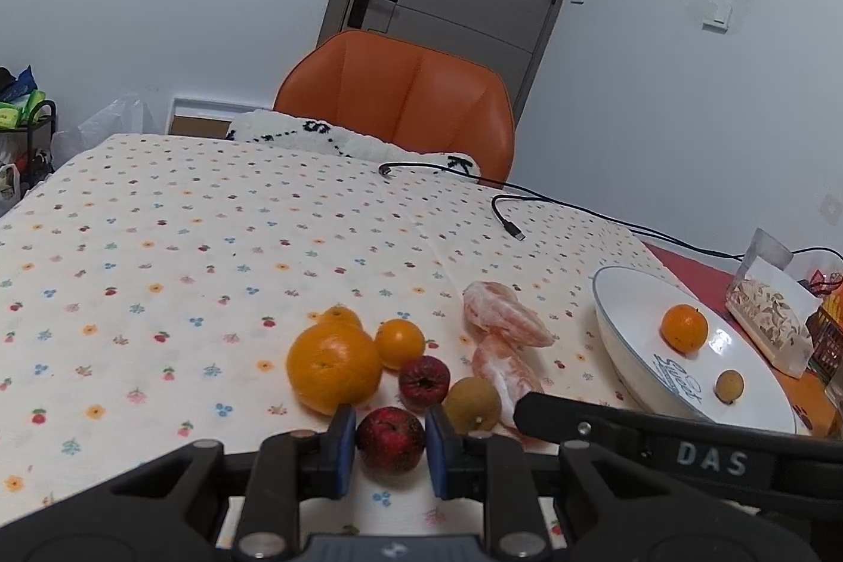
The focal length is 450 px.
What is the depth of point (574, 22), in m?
1.365
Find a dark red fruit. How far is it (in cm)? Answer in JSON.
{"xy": [390, 438], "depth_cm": 14.2}
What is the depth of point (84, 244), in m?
0.226
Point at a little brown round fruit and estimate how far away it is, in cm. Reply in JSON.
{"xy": [729, 385], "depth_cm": 27.3}
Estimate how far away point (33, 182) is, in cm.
116.5
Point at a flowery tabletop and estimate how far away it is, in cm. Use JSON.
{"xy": [171, 245], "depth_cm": 25.3}
